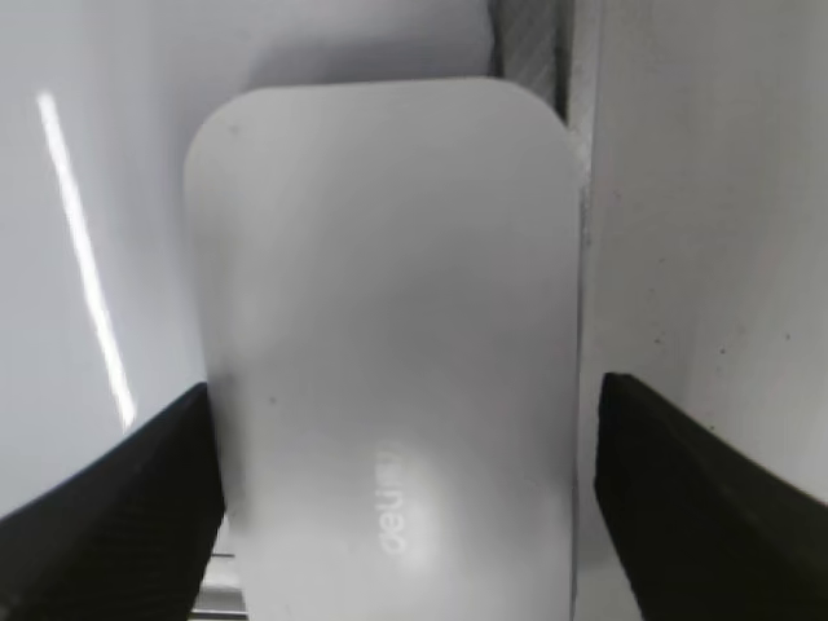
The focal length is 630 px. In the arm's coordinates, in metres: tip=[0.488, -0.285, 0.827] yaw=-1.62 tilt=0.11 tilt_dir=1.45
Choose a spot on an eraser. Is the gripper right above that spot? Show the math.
Eraser: at (390, 351)
Going straight down, the gripper lands at: (410, 420)
Gap right in the picture ≈ -0.003 m
Gap up in the picture ≈ 0.020 m
Picture right, in the arm's axes = (cos(yaw), sin(yaw)) = (cos(-1.62), sin(-1.62)) = (-0.049, -0.999)
Picture up, in the arm's axes = (-sin(yaw), cos(yaw)) = (0.999, -0.049)
Move = gap right * picture right + gap up * picture up = -0.003 * (-0.049, -0.999) + 0.020 * (0.999, -0.049) = (0.020, 0.002) m
New position = tip + move = (0.488, -0.285) + (0.020, 0.002) = (0.508, -0.283) m
Distance to move = sqrt(0.020^2 + 0.002^2) = 0.02010 m
Lined up (within 0.02 m)? 0.02010 >= 0.02, so no
